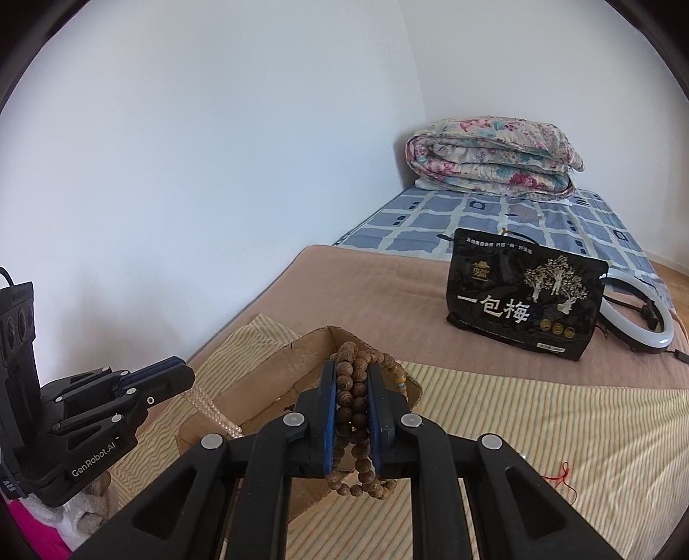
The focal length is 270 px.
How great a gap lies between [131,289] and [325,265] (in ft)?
1.360

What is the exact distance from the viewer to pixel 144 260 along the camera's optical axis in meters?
0.347

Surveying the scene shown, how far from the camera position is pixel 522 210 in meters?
0.734

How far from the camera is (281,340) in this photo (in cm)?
43.4

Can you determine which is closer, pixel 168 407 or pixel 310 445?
pixel 310 445

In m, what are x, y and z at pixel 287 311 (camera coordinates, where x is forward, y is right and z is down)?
(0.500, -0.112, 0.023)

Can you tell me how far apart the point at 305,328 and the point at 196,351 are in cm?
23.9

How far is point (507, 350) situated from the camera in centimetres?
33.1

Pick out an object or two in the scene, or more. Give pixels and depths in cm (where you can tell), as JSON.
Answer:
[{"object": "brown beads", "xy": [347, 397], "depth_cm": 10.9}, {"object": "white ring light", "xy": [637, 319]}]

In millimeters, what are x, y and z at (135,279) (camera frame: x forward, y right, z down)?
(339, -353, -33)

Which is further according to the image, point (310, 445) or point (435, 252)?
point (435, 252)

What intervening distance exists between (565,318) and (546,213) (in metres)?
0.681

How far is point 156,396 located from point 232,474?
10.4 cm

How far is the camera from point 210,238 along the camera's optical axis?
45.1 cm

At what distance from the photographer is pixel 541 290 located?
285 millimetres

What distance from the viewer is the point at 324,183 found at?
2.238 feet

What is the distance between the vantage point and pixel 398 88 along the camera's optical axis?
2.935ft

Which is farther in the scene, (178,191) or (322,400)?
(178,191)
